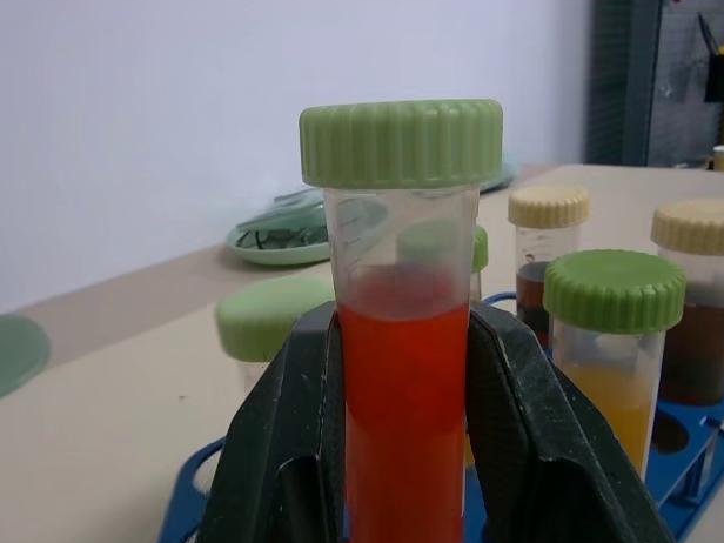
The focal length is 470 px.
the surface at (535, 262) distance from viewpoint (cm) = 21.3
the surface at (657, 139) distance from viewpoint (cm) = 116.9
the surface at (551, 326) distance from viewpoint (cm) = 13.7
